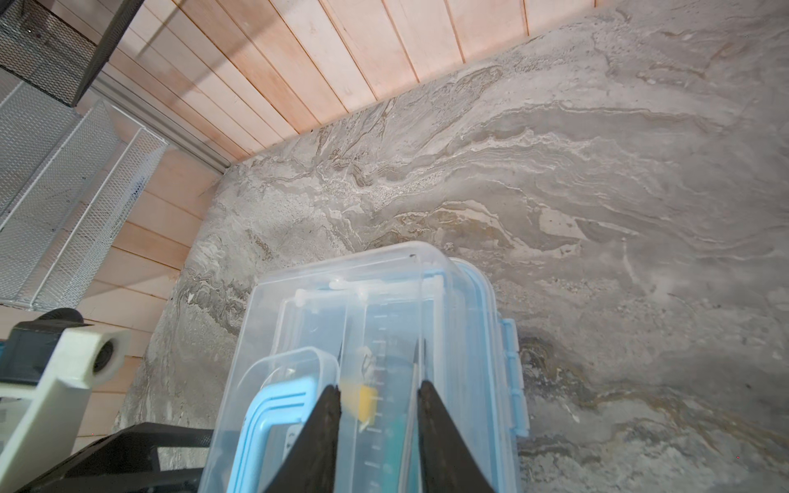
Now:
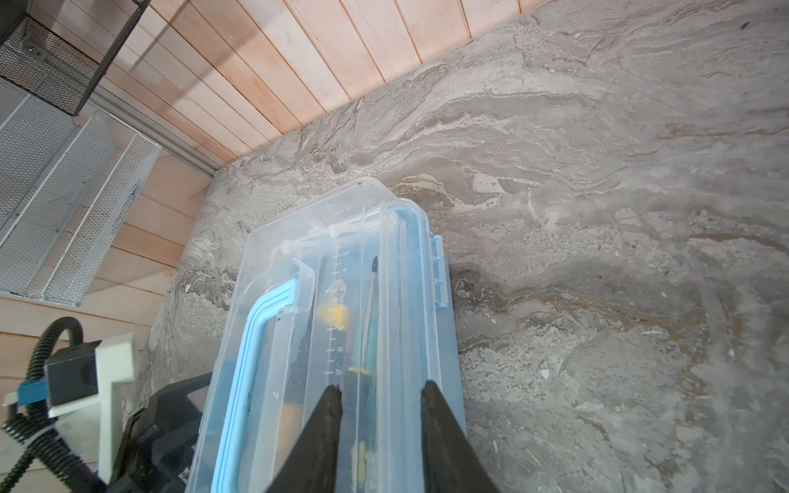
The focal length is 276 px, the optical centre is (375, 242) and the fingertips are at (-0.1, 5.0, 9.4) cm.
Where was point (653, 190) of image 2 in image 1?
out of view
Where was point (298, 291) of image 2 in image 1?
[317, 400]
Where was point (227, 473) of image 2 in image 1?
out of view
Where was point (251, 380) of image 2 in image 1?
out of view
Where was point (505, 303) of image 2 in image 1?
[593, 397]
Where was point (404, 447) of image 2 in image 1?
out of view
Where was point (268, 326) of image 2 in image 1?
[272, 438]
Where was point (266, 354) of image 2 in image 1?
out of view
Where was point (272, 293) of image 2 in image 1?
[280, 390]
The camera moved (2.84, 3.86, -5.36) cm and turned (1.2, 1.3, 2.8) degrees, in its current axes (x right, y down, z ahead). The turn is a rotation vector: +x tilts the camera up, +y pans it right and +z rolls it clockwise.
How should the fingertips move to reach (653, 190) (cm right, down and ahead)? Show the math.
Match in image 1: out of view, so can't triangulate
Depth by eye ≈ 19.8 cm
Right of the camera ≈ 20.0 cm
Down from the camera ≈ -3.5 cm
Offset = (right, down, depth) - fingertips = (20.0, -3.5, 19.8) - (-0.1, 5.0, 9.4) = (20.1, -8.5, 10.4) cm
Between the fingers? no
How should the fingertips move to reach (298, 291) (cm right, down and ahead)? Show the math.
Match in image 1: (317, 400)
Lens distortion: small
Corrected for the turn = (317, 400) rotated by (-1.2, -1.3, -2.8) degrees = (318, 411)
Disparity in y = 411 - 291 = 120 px
Pixels from centre = 411 - 242 = 169 px
Depth = (focal length * move down - pixels from centre * move ahead) / disparity = (276 * 3.86 - 169 * (-5.36)) / 120 = (1065.36 - (-905.84)) / 120 = 1971.2 / 120 = 16.4 cm
Right of the camera ≈ -4.6 cm
Down from the camera ≈ 2.7 cm
Offset = (right, down, depth) - fingertips = (-4.6, 2.7, 16.4) - (-0.1, 5.0, 9.4) = (-4.5, -2.3, 7.0) cm
Between the fingers? no
